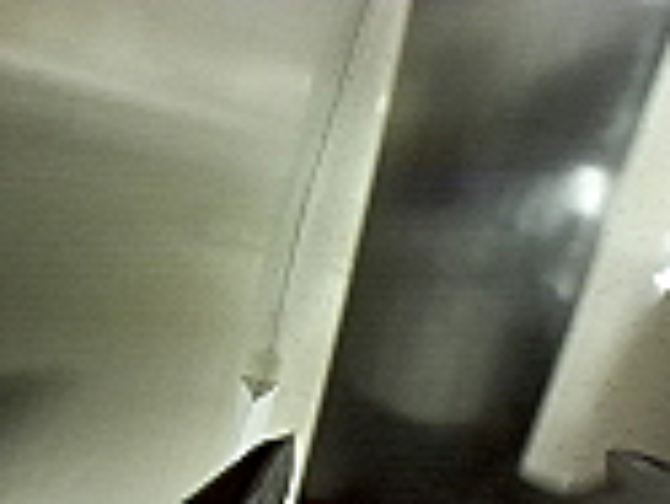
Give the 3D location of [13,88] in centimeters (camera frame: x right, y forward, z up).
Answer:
(-9.8, 15.6, 5.0)

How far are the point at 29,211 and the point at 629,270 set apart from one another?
0.70 m

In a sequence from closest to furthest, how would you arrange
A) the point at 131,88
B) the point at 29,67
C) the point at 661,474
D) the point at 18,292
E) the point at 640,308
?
1. the point at 661,474
2. the point at 29,67
3. the point at 18,292
4. the point at 131,88
5. the point at 640,308

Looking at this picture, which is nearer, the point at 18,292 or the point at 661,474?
the point at 661,474

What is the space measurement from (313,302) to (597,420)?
463 mm

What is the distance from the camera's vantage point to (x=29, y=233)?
7.04 inches

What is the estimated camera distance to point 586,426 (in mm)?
685

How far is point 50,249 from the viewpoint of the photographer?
0.626 ft

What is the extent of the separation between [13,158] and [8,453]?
0.12 meters

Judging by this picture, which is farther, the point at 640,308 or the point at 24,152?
the point at 640,308

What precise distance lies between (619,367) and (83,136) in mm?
722

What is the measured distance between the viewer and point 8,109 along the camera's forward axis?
15.8cm

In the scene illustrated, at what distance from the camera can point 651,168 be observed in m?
0.63

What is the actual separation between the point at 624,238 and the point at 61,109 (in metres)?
0.69

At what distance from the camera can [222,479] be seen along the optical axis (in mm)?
110

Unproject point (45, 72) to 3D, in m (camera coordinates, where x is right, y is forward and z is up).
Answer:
(-0.093, 0.164, 0.058)

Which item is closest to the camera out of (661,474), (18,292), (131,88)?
(661,474)

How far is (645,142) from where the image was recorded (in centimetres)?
63.4

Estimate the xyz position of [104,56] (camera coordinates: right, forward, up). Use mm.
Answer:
(-86, 188, 73)

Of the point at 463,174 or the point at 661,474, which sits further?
the point at 463,174

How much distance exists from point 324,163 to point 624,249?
0.46m

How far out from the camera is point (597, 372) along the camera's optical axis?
26.41 inches

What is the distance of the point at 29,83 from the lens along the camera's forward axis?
161 mm
